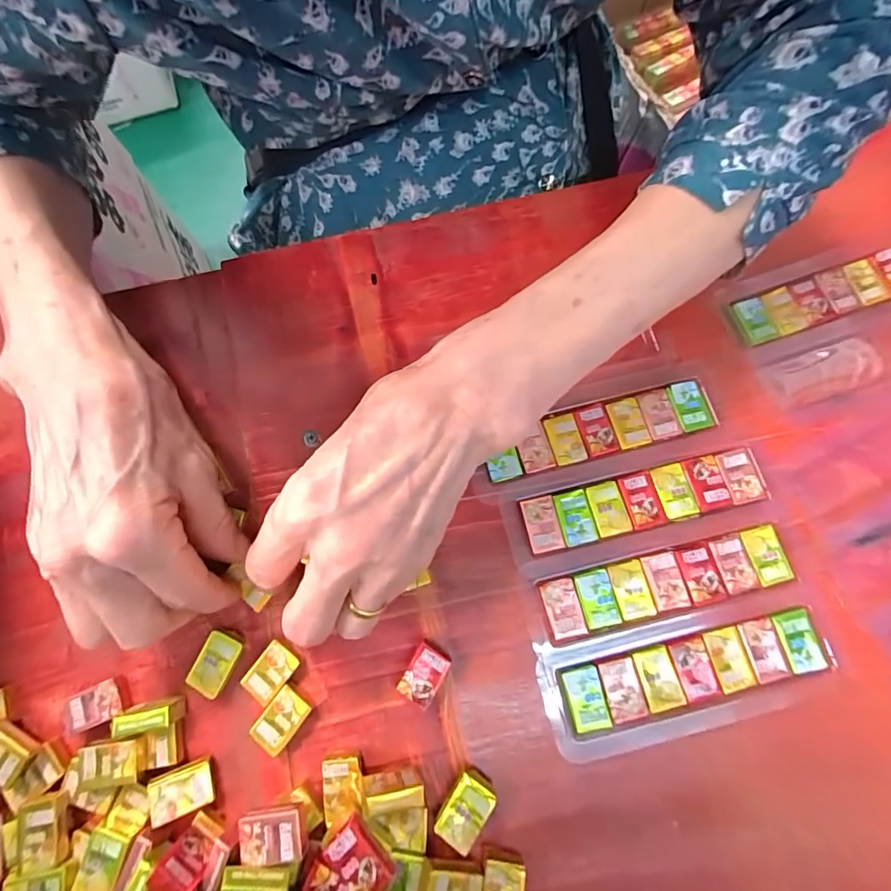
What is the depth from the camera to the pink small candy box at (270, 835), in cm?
18.2
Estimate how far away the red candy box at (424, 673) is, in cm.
21.3
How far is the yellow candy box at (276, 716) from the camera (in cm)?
21.0
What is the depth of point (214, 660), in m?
0.211
